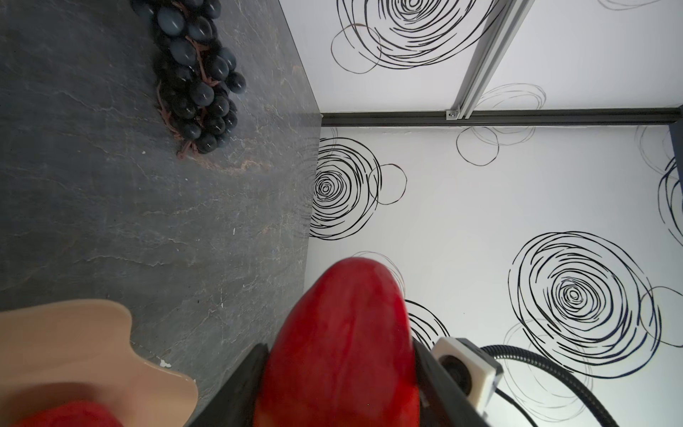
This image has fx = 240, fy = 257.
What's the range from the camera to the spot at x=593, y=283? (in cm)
The depth is 58.8 centimetres.
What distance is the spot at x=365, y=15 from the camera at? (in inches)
Around 18.7 inches.
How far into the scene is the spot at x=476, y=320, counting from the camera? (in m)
0.607 metres, roughly.
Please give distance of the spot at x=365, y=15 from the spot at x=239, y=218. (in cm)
They're about 44.7 centimetres apart.
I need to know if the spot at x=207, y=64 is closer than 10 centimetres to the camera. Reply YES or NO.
NO.
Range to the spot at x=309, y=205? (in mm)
Estimated at 639 millimetres.
